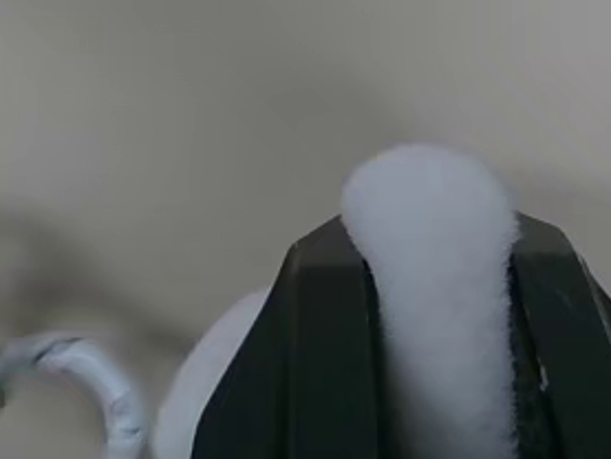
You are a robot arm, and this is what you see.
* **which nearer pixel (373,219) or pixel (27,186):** pixel (373,219)
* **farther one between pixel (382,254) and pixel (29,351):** pixel (29,351)
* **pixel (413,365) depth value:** 7.1 cm
